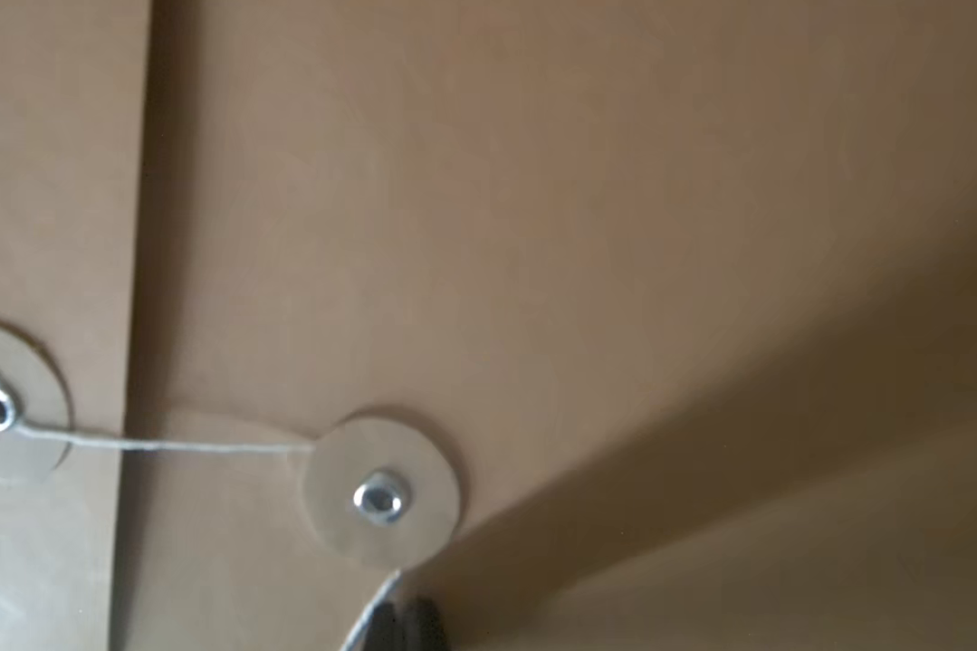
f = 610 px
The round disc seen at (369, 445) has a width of 23 millimeters.
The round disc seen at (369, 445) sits 86 millimeters from the camera.
